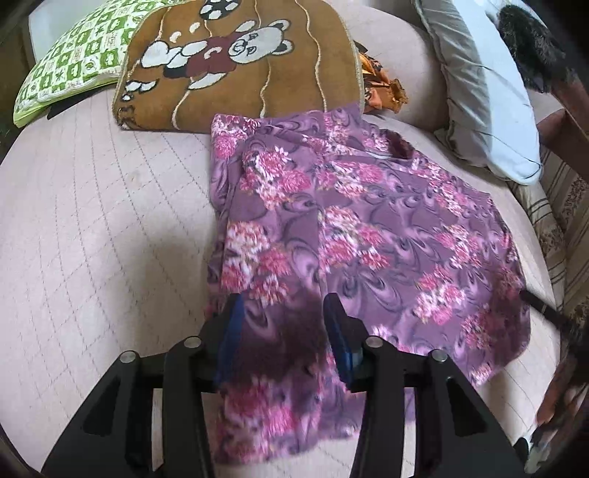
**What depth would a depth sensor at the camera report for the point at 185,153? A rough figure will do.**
223mm

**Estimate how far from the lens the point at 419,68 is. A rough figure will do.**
268mm

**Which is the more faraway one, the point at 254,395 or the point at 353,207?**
The point at 353,207

